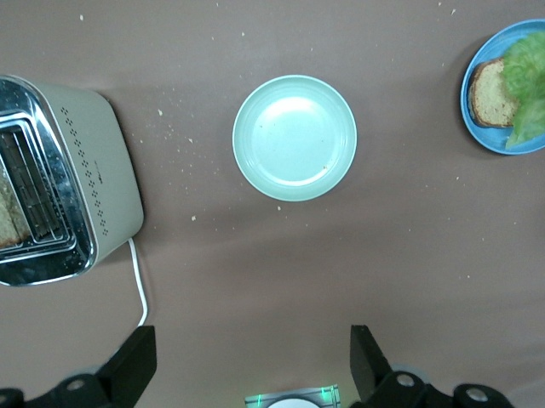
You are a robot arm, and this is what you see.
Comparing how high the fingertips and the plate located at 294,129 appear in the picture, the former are lower.
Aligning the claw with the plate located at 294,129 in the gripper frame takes 0.041 m right and 0.157 m up.
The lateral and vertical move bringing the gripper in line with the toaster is 0.234 m left and 0.047 m up.
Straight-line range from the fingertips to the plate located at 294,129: 0.423 m.
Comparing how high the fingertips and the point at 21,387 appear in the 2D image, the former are higher.
